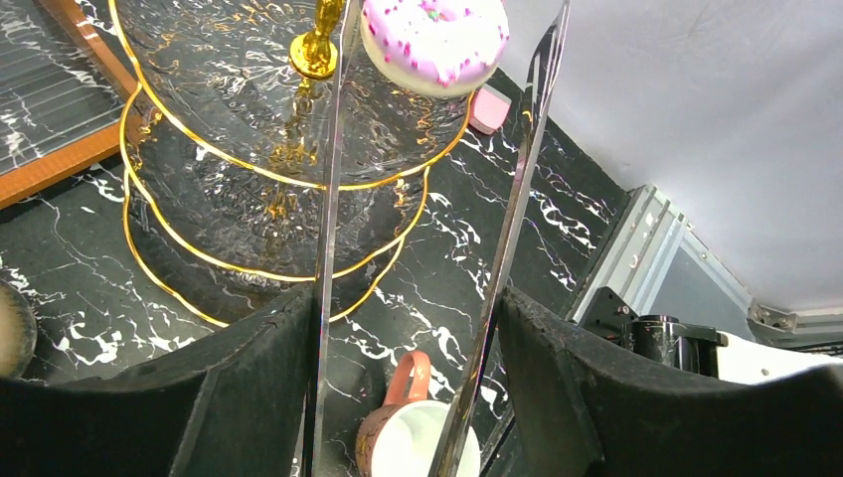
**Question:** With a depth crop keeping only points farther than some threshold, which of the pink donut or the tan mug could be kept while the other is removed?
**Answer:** the tan mug

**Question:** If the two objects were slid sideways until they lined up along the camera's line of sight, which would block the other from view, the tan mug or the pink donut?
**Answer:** the pink donut

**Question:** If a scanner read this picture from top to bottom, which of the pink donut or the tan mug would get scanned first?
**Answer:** the pink donut

